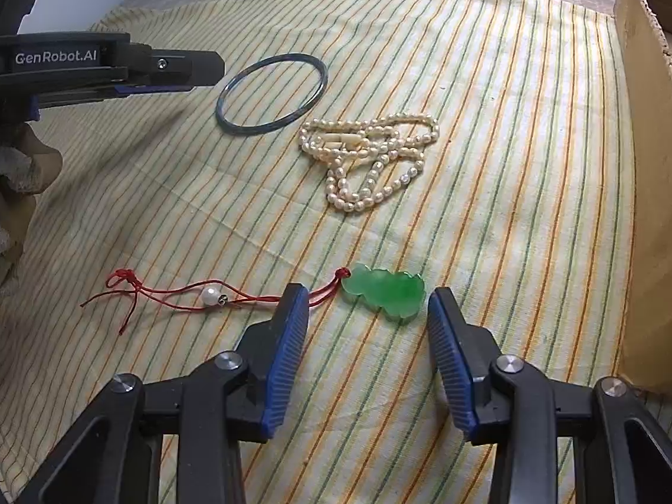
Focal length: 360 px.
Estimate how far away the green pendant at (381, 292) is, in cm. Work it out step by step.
Real span ≈ 1.5 cm
Opposite edges: (378, 309), (387, 270)
Span in the image = √((387 - 378)² + (309 - 270)²) = 40 px
Distance from the camera = focal length · real span / span in the image = 360 · 1.5 / 40 = 13.5 cm
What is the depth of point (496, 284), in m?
0.126
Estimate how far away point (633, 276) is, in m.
0.110
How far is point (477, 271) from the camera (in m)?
0.130
